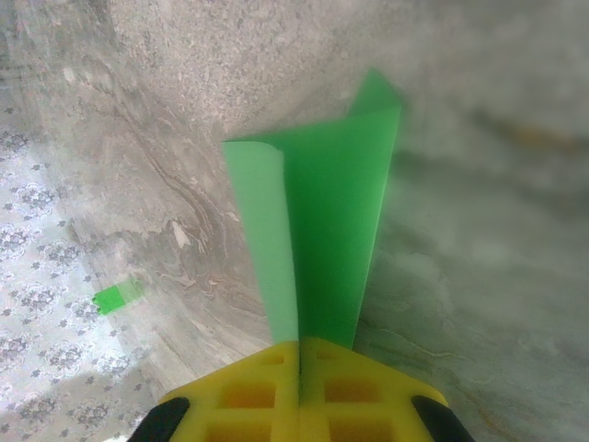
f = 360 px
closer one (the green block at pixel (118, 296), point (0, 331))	green block at pixel (118, 296)
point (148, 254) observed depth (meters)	0.30
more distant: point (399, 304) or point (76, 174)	point (76, 174)
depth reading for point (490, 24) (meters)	0.06
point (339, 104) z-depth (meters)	0.09
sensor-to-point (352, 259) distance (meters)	0.11
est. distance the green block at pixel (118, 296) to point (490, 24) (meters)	0.55
